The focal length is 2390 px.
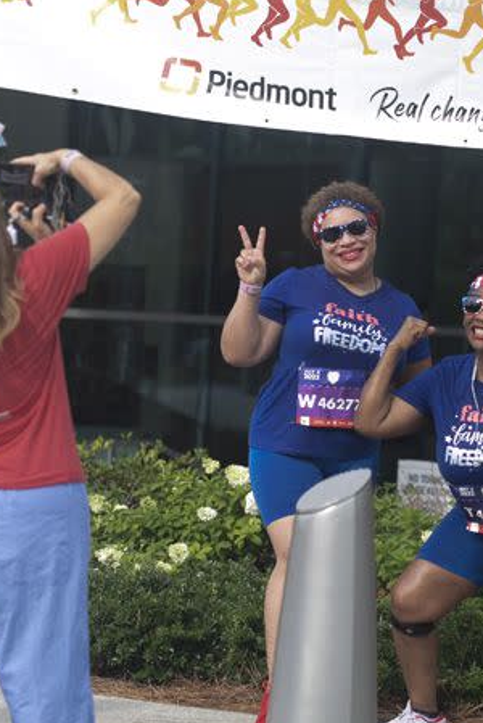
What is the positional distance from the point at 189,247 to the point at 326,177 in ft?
3.99

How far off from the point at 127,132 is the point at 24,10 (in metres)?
10.9

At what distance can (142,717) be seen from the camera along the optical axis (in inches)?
337

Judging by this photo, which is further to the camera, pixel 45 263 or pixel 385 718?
pixel 385 718

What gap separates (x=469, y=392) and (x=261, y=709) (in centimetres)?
129

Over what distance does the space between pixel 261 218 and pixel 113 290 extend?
1.31 m

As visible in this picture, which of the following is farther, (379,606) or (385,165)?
(385,165)

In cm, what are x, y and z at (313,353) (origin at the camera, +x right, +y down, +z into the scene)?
(24, -3, 787)

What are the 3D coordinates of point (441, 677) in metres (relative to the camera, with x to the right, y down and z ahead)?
(0.73, 1.14, 8.65)

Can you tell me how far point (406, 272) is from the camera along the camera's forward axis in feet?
62.5

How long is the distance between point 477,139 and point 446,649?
197 centimetres

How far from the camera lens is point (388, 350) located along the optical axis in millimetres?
7727

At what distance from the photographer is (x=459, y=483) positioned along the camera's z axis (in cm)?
778

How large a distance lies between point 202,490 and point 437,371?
3.68m

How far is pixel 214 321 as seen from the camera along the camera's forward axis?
18991 millimetres

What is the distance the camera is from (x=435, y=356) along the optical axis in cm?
1907

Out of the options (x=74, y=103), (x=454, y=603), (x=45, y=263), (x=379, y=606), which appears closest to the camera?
(x=45, y=263)

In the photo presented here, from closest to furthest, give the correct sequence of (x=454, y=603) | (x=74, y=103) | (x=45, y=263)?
(x=45, y=263) < (x=454, y=603) < (x=74, y=103)

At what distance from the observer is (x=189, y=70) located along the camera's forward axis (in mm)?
8059

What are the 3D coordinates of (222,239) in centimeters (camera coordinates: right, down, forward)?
(-15, -97, 1899)

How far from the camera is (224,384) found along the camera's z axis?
1913 cm

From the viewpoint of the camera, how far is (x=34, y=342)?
18.3ft
